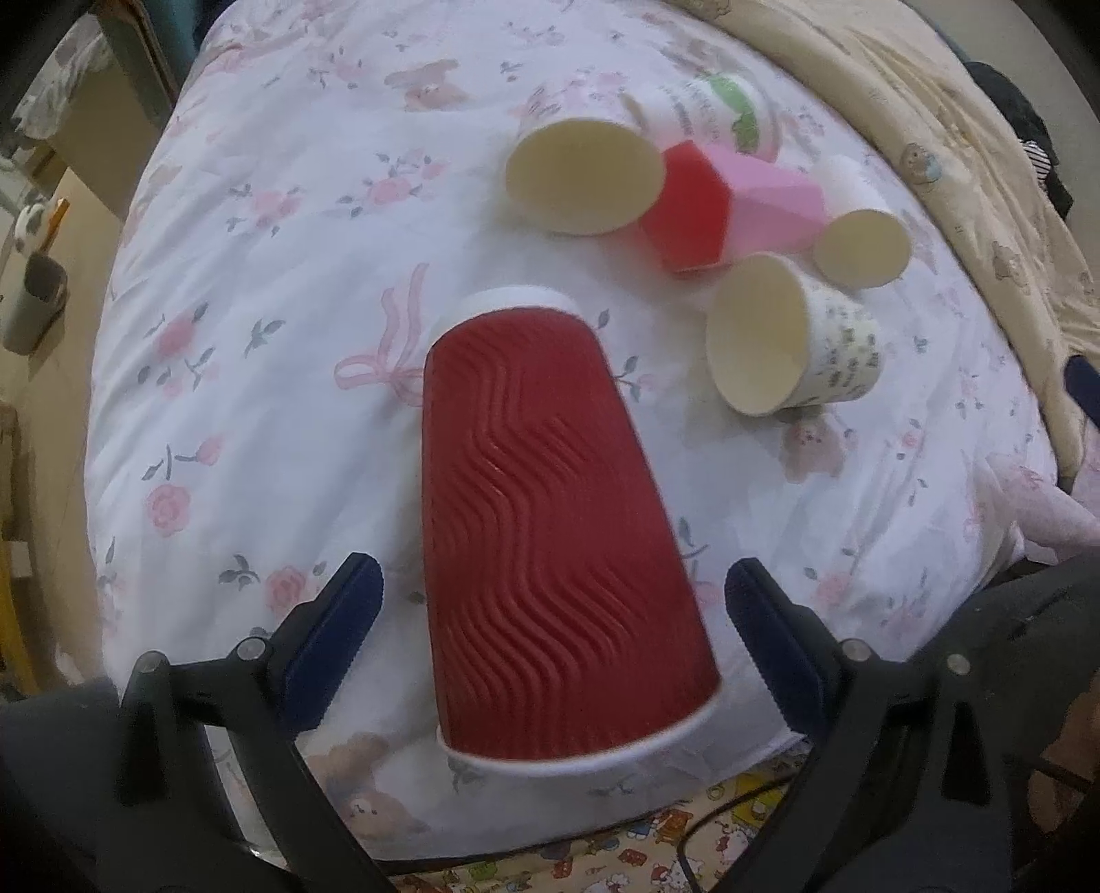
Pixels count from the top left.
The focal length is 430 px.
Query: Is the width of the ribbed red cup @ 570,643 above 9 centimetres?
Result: no
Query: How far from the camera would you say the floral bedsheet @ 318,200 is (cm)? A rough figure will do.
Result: 17 centimetres
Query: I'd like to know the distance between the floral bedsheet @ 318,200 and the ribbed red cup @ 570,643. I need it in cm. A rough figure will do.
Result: 23 centimetres
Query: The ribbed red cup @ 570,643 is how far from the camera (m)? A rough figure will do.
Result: 0.08 metres
